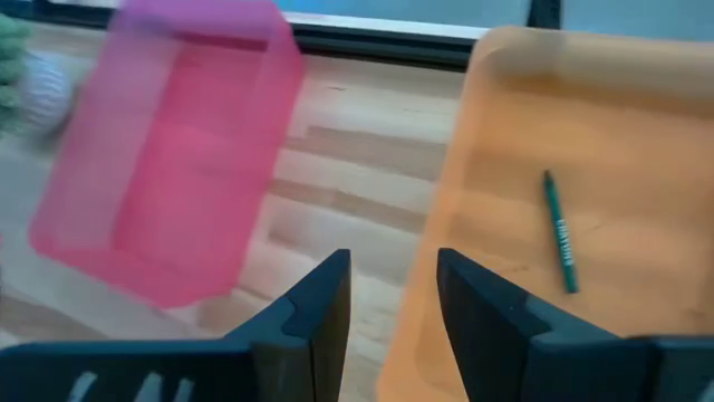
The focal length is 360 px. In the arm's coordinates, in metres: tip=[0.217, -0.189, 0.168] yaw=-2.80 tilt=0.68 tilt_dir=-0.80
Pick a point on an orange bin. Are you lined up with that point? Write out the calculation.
Orange bin: pixel (625, 101)
Where the gripper would land if it went straight down: (453, 282)
Offset right in the image ≈ 0.133 m
Offset up in the image ≈ 0.129 m
Image right, in the arm's axes = (cos(yaw), sin(yaw)) = (cos(-2.80), sin(-2.80)) = (-0.942, -0.335)
Image up, in the arm's axes = (-sin(yaw), cos(yaw)) = (0.335, -0.942)
Move = offset right × image right + offset up × image up = 0.133 × (-0.942, -0.335) + 0.129 × (0.335, -0.942) = (-0.082, -0.166) m
New position = tip + move = (0.217, -0.189) + (-0.082, -0.166) = (0.135, -0.355) m
Length of the move = √((-0.082)² + (-0.166)²) = 0.185 m
Lined up (within 0.02 m)? 0.185 ≥ 0.02, so no
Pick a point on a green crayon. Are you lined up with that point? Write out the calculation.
Green crayon: pixel (558, 232)
Where the gripper would land if it went straight down: (453, 282)
Offset right in the image ≈ 0.075 m
Offset up in the image ≈ 0.033 m
Image right, in the arm's axes = (cos(yaw), sin(yaw)) = (cos(-2.80), sin(-2.80)) = (-0.942, -0.335)
Image up, in the arm's axes = (-sin(yaw), cos(yaw)) = (0.335, -0.942)
Move = offset right × image right + offset up × image up = 0.075 × (-0.942, -0.335) + 0.033 × (0.335, -0.942) = (-0.060, -0.056) m
New position = tip + move = (0.217, -0.189) + (-0.060, -0.056) = (0.157, -0.245) m
Length of the move = √((-0.060)² + (-0.056)²) = 0.082 m
Lined up (within 0.02 m)? 0.082 ≥ 0.02, so no
